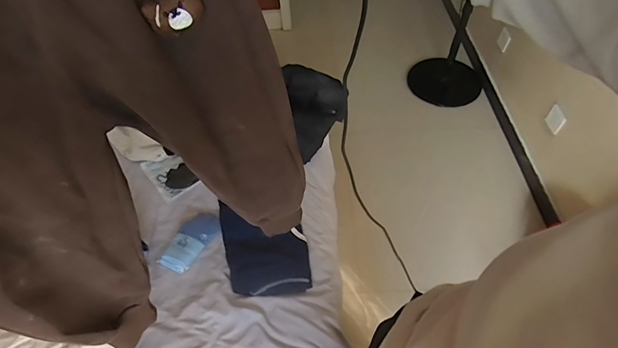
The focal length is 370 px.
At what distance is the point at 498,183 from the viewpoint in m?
1.825

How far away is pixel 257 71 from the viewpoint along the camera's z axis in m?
0.347

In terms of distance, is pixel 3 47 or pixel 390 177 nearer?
pixel 3 47

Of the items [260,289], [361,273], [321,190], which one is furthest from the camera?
[361,273]

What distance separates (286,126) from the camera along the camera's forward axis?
41.6 centimetres

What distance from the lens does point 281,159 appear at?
441 mm

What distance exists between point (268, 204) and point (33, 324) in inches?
10.31

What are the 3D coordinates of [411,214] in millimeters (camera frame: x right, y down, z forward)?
(551, 219, 1994)

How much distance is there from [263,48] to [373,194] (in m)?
1.754

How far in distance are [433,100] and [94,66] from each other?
2.026 m

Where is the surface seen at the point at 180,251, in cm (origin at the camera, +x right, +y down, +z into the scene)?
(-31.5, 19.2, 91.5)

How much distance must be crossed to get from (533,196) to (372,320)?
38.45 inches

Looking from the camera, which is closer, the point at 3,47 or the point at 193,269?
the point at 3,47

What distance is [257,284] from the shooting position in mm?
863

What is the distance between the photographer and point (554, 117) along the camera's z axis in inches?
58.56

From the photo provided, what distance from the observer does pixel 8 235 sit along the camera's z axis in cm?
31.6

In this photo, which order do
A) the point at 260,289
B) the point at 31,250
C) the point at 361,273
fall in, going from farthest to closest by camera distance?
the point at 361,273
the point at 260,289
the point at 31,250

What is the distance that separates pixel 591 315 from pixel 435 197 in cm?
185.0

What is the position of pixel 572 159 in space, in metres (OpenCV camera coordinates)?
(0.920, -0.052, 1.298)

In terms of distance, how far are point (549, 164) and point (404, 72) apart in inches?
38.07

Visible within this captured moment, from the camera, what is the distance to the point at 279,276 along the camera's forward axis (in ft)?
2.873

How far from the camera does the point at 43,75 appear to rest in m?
0.252
